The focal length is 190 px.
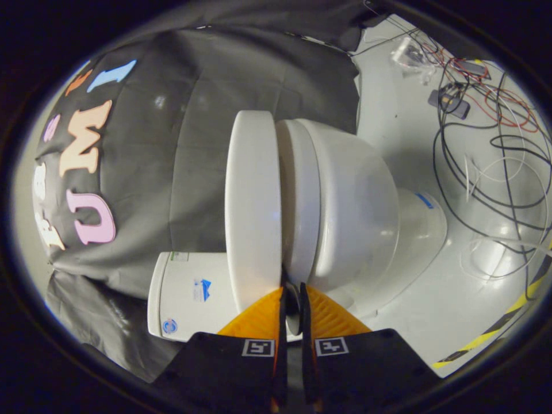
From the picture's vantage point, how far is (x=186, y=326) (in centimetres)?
32.5

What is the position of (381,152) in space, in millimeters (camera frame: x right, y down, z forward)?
(340, -213, 526)

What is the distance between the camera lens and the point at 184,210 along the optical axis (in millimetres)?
672

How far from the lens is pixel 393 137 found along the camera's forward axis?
0.470m

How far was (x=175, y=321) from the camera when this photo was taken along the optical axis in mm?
327

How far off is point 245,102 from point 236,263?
26.50 inches

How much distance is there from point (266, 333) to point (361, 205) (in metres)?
0.130

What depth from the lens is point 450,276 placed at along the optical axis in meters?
0.257

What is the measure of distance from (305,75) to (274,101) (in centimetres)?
19.5

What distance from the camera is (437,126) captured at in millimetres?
305

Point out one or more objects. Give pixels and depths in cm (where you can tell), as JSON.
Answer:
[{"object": "white floor", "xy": [441, 299], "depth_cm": 25.7}, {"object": "tank", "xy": [185, 293], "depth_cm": 39.9}, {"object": "seat ring", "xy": [300, 201]}, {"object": "bowl", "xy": [355, 213], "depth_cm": 14.2}]

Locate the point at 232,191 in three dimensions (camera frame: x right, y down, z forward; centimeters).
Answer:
(-3.0, -1.2, 12.4)

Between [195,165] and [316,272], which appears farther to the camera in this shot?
[195,165]

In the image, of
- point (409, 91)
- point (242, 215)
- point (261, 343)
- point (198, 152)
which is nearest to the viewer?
point (261, 343)

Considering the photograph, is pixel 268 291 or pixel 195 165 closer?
pixel 268 291

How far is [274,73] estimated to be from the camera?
1.814ft

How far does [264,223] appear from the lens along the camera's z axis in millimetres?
123

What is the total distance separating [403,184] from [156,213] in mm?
870
